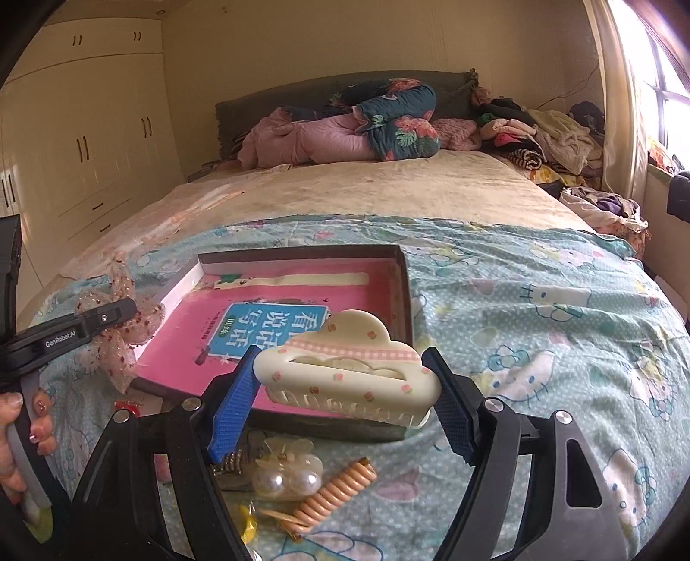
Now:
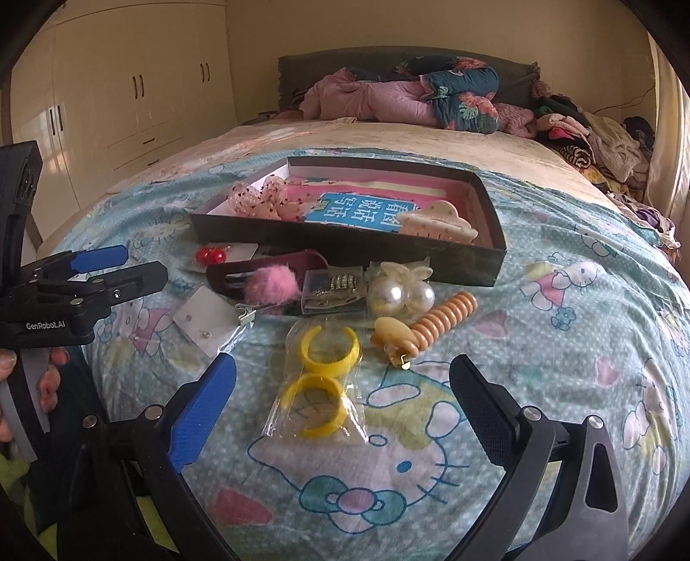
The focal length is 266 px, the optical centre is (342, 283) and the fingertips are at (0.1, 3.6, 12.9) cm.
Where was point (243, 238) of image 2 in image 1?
[149, 392]
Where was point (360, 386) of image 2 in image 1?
[263, 552]
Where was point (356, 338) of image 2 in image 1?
[250, 515]
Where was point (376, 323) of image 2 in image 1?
[261, 510]
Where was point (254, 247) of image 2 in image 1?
[160, 401]
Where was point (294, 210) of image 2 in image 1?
[200, 338]
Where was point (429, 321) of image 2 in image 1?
[316, 503]
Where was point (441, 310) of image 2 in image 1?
[329, 491]
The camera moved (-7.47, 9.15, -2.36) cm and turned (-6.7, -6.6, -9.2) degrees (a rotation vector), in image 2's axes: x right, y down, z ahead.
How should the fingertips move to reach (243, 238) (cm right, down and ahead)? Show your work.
Same point in image 1: (149, 392)
Lens distortion: too large to triangulate
Depth: about 23.7 cm
Right of the camera: about -9.4 cm
Down from the camera: about -4.2 cm
Offset = (right, down, depth) - fingertips = (-9.4, -4.2, 23.7) - (0.1, 3.6, 12.9) = (-9.5, -7.8, 10.8) cm
Would closing now pinch that exact spot? no
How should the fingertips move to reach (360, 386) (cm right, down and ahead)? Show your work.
Same point in image 1: (263, 552)
Lens distortion: too large to triangulate
Depth: about 14.3 cm
Right of the camera: about 1.0 cm
Down from the camera: about 5.9 cm
Offset = (right, down, depth) - fingertips = (1.0, 5.9, 14.3) - (0.1, 3.6, 12.9) = (0.9, 2.3, 1.4) cm
Would closing now pinch that exact spot? no
